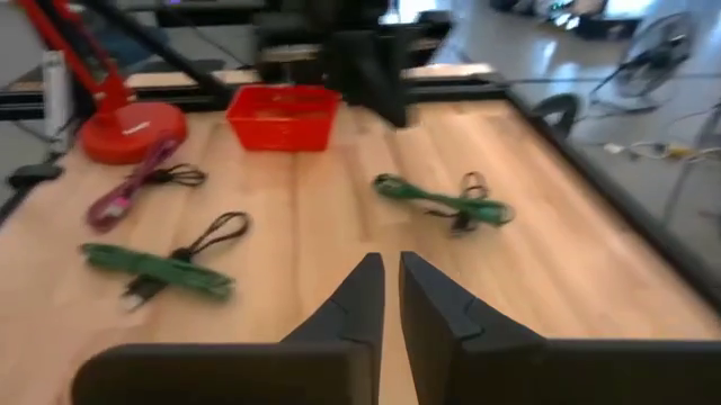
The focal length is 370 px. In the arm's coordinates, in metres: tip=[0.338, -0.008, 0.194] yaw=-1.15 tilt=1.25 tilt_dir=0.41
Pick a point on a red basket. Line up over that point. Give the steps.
Red basket: at (284, 123)
Going straight down, the gripper lands: below the picture
Gap right in the picture ≈ -0.107 m
Gap up in the picture ≈ 0.381 m
Picture right, in the arm's axes = (cos(yaw), sin(yaw)) = (cos(-1.15), sin(-1.15)) = (0.408, -0.913)
Picture up, in the arm's axes = (-sin(yaw), cos(yaw)) = (0.913, 0.408)
Move = gap right × picture right + gap up × picture up = -0.107 × (0.408, -0.913) + 0.381 × (0.913, 0.408) = (0.304, 0.253) m
Target = tip + move = (0.338, -0.008) + (0.304, 0.253) = (0.642, 0.245) m
Distance to move = √(0.304² + 0.253²) = 0.396 m
Lined up before the move (within 0.02 m)? 0.396 ≥ 0.02, so no
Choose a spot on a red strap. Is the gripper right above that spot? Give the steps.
Red strap: at (108, 209)
Going straight down, the gripper lands: below the picture
Gap right in the picture ≈ -0.286 m
Gap up in the picture ≈ 0.239 m
Picture right, in the arm's axes = (cos(yaw), sin(yaw)) = (cos(-1.15), sin(-1.15)) = (0.408, -0.913)
Picture up, in the arm's axes = (-sin(yaw), cos(yaw)) = (0.913, 0.408)
Move = gap right × picture right + gap up × picture up = -0.286 × (0.408, -0.913) + 0.239 × (0.913, 0.408) = (0.102, 0.359) m
Target = tip + move = (0.338, -0.008) + (0.102, 0.359) = (0.440, 0.351) m
Distance to move = √(0.102² + 0.359²) = 0.373 m
Lined up (within 0.02 m)? 0.373 ≥ 0.02, so no
